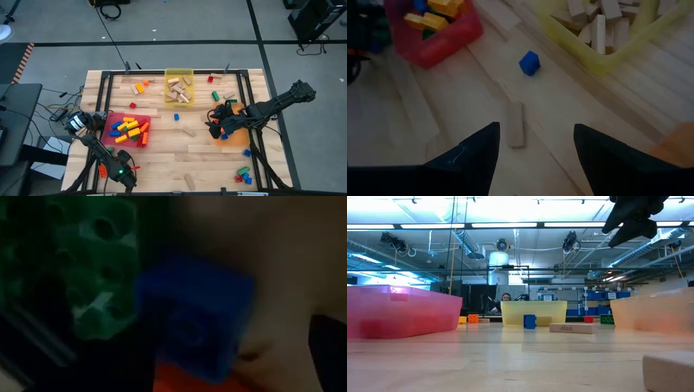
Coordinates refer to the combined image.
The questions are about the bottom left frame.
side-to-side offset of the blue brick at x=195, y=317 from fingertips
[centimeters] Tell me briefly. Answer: 1.3 cm left to line up with the blue brick at x=195, y=317.
